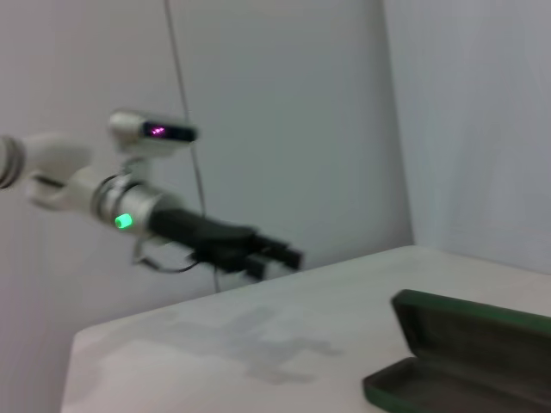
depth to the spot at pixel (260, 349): 61 cm
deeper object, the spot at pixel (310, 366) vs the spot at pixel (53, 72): The spot at pixel (53, 72)
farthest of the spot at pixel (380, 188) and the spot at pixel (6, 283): The spot at pixel (380, 188)
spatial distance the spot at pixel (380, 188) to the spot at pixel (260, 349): 45 cm
